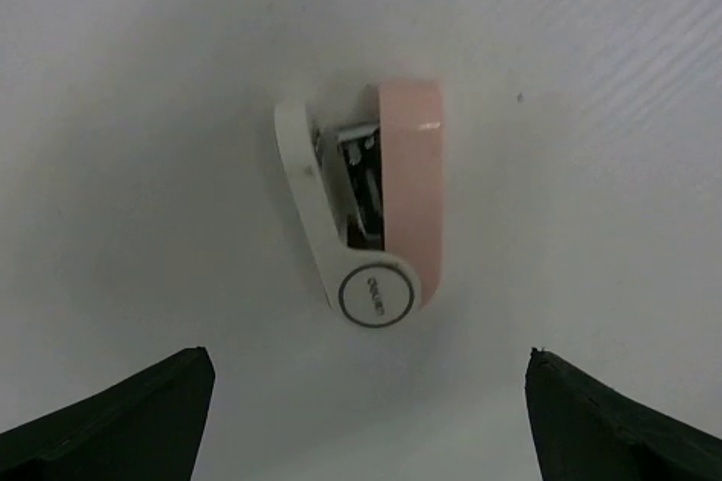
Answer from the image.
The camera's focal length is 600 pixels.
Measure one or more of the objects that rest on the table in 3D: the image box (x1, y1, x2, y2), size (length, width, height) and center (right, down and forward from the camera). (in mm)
- pink and white stapler: [275, 81, 444, 328], [62, 40, 25], [5, -11, 167] mm

